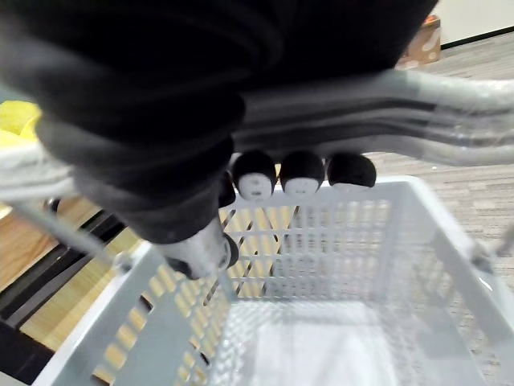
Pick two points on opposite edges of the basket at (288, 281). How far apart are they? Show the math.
Physical span: about 27.4 cm
Endpoints: (112, 281), (501, 281)
Apparent span = 501 - 112 = 389 px
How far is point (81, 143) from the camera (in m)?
0.05
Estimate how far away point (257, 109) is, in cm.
7.6
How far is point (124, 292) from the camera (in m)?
0.20
